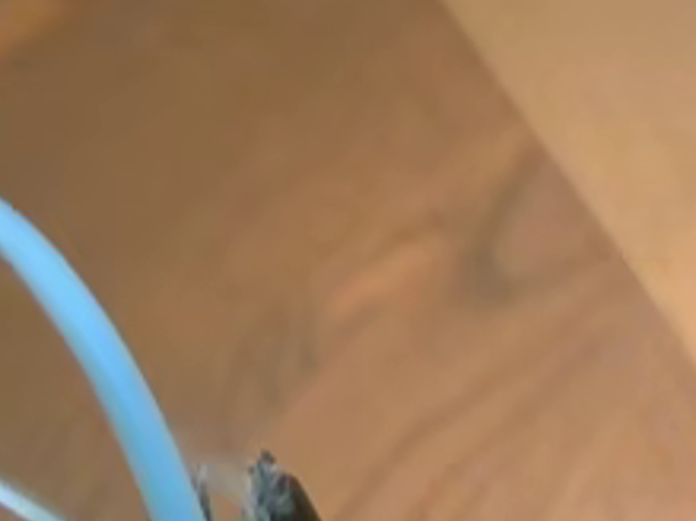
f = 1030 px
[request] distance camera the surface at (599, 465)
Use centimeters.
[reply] The camera is separated from the surface at (599, 465) by 51.8cm.
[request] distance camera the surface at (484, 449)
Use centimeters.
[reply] The camera is separated from the surface at (484, 449) by 48.0cm.
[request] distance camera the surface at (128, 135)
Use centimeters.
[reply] The camera is separated from the surface at (128, 135) by 40.7cm.
